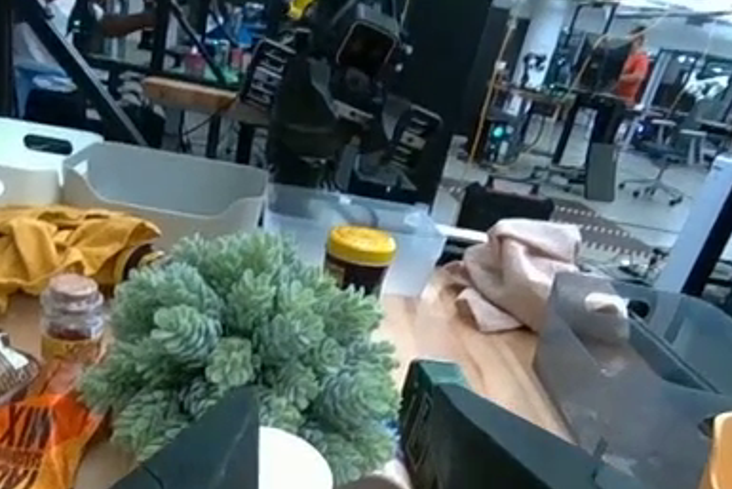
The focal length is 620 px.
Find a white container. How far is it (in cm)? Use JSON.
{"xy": [194, 193], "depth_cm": 70.0}
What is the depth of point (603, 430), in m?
0.407
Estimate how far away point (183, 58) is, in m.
2.241
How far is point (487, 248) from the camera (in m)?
0.664
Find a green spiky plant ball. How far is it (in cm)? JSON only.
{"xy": [236, 316], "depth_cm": 25.8}
